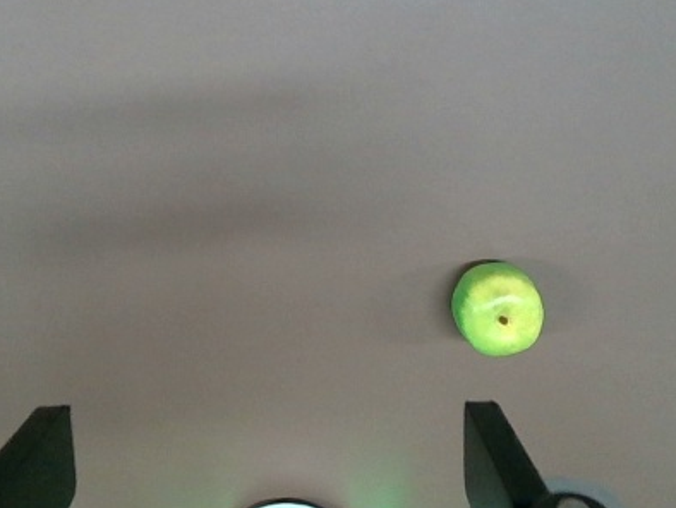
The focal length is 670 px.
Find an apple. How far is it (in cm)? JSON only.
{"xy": [498, 301], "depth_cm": 57.6}
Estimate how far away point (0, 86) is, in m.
0.59
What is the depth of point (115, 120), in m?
0.60
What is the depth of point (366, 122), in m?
0.59
